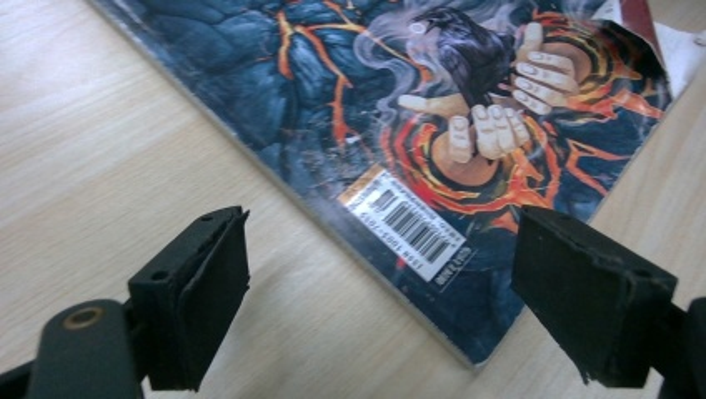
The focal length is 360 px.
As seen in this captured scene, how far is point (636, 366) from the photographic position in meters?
0.063

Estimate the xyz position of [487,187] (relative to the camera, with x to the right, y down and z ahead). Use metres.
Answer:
(0.049, -0.005, 0.132)

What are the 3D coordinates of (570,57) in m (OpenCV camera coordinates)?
(0.097, -0.064, 0.161)

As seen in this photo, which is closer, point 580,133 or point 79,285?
point 79,285

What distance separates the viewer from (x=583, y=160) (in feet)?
0.459

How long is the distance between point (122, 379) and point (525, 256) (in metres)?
0.084

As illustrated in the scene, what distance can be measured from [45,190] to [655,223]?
21.8cm

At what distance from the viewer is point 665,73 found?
0.530 ft

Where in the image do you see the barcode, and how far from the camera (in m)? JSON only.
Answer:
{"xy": [408, 228], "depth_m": 0.122}

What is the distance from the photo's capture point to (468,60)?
0.154 m

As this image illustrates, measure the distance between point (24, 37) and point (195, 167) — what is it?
104mm

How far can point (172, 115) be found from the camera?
0.463 ft

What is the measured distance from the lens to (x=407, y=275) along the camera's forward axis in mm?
114

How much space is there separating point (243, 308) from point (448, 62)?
0.125 meters

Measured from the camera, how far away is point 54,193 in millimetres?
122

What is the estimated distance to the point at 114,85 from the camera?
14.5 cm

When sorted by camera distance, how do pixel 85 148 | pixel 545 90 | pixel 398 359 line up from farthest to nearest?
pixel 545 90, pixel 85 148, pixel 398 359

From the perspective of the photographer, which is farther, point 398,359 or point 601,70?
point 601,70
